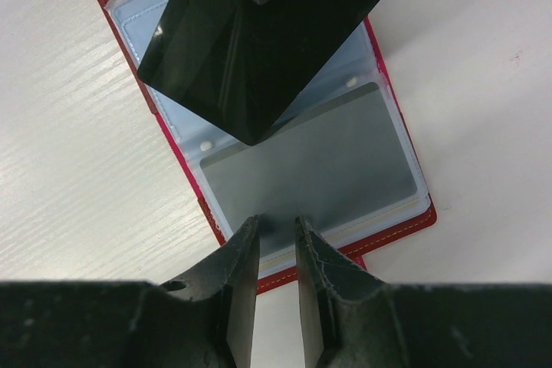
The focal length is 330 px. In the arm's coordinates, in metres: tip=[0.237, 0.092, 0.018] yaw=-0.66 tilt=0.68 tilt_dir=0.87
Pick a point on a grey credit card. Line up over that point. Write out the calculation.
Grey credit card: at (317, 161)
Spot straight below the gripper: (276, 220)
Error right in the image ~ 0.018 m
Error up in the image ~ 0.028 m
Image right, in the arm's axes = (cos(yaw), sin(yaw)) = (cos(-0.66), sin(-0.66)) = (0.790, -0.613)
Image up, in the arm's axes = (-sin(yaw), cos(yaw)) = (0.613, 0.790)
Move = error right * image right + error up * image up = 0.018 * (0.790, -0.613) + 0.028 * (0.613, 0.790) = (0.031, 0.011) m
Goal = tip + move = (0.237, 0.092) + (0.031, 0.011) = (0.268, 0.103) m
Length of the move = sqrt(0.031**2 + 0.011**2) = 0.033 m
Already lined up (within 0.02 m)? 0.033 >= 0.02, so no
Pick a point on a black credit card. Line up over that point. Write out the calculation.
Black credit card: at (256, 54)
Spot straight below the gripper: (276, 220)
Error right in the image ~ -0.007 m
Error up in the image ~ 0.068 m
Image right, in the arm's axes = (cos(yaw), sin(yaw)) = (cos(-0.66), sin(-0.66)) = (0.790, -0.613)
Image up, in the arm's axes = (-sin(yaw), cos(yaw)) = (0.613, 0.790)
Move = error right * image right + error up * image up = -0.007 * (0.790, -0.613) + 0.068 * (0.613, 0.790) = (0.036, 0.058) m
Goal = tip + move = (0.237, 0.092) + (0.036, 0.058) = (0.273, 0.150) m
Length of the move = sqrt(0.036**2 + 0.058**2) = 0.068 m
Already lined up (within 0.02 m)? 0.068 >= 0.02, so no
